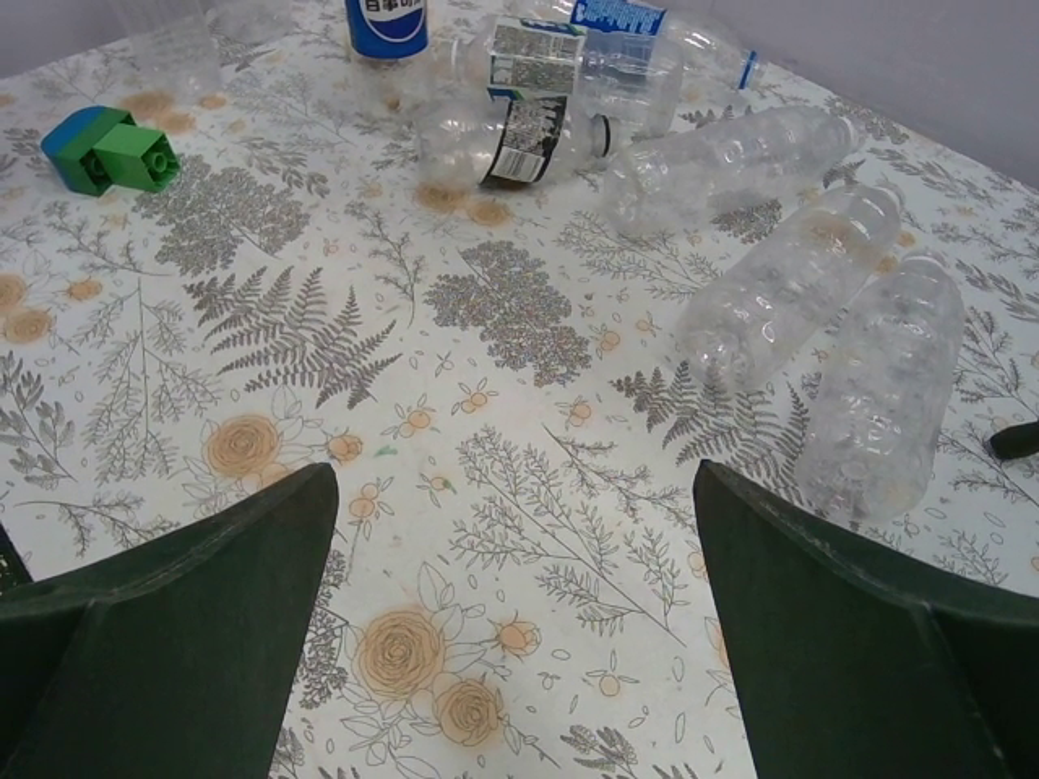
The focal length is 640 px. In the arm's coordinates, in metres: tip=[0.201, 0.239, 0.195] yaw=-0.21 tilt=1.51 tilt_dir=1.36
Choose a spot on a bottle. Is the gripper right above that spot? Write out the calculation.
Bottle: pixel (864, 466)
Where the gripper would land: (507, 669)
Error right in the picture ≈ 0.166 m
Error up in the picture ≈ 0.079 m
Picture right, in the arm's axes = (cos(yaw), sin(yaw)) = (cos(-0.21), sin(-0.21)) = (0.978, -0.208)
Picture up, in the arm's axes = (-sin(yaw), cos(yaw)) = (0.208, 0.978)
Move = error right × picture right + error up × picture up = 0.166 × (0.978, -0.208) + 0.079 × (0.208, 0.978) = (0.179, 0.043) m
Target = tip + move = (0.201, 0.239) + (0.179, 0.043) = (0.380, 0.282) m
Distance to move = √(0.179² + 0.043²) = 0.184 m
Lined up (within 0.02 m)? 0.184 ≥ 0.02, so no
